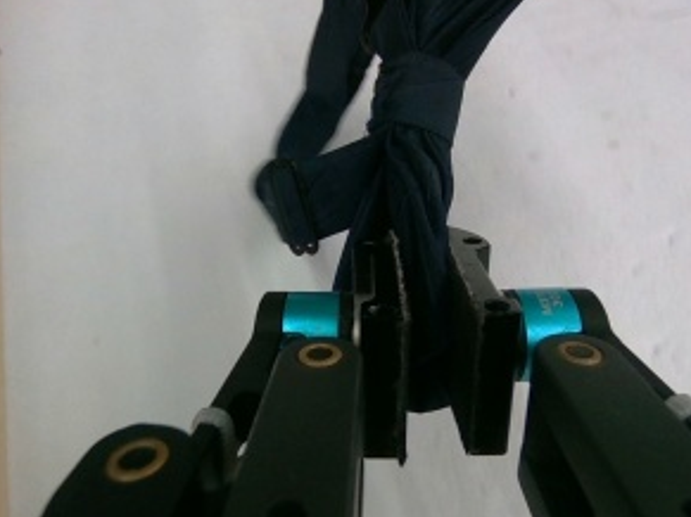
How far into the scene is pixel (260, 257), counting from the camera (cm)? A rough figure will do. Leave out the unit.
18
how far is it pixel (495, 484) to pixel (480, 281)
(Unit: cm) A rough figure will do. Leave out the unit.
9
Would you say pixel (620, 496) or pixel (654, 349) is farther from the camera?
pixel (654, 349)
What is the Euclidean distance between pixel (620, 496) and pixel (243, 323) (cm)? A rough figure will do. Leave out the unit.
13
